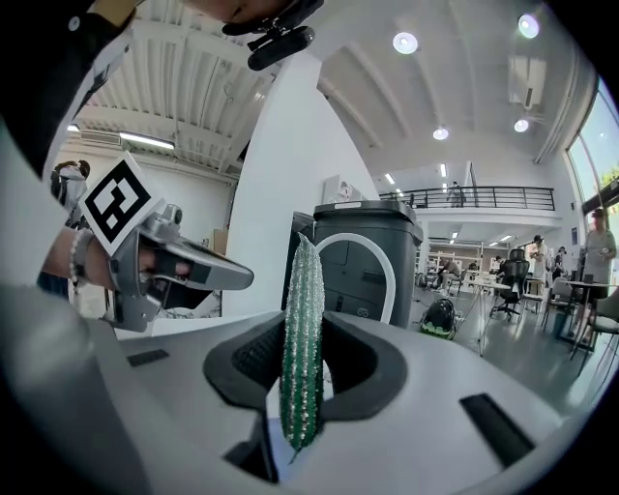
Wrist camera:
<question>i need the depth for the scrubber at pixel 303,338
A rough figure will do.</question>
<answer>Depth: 3 in.</answer>
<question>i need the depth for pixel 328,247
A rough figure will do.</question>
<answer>Depth: 29 in.</answer>
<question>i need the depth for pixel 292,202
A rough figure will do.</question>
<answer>Depth: 28 in.</answer>
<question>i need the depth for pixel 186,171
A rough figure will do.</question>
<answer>Depth: 102 in.</answer>
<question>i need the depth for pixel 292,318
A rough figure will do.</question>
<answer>Depth: 3 in.</answer>
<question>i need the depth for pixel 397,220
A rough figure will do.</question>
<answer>Depth: 22 in.</answer>
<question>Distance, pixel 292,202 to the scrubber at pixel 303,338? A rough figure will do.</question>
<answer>roughly 27 in</answer>
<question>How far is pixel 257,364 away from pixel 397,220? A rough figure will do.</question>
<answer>Just about 26 in.</answer>
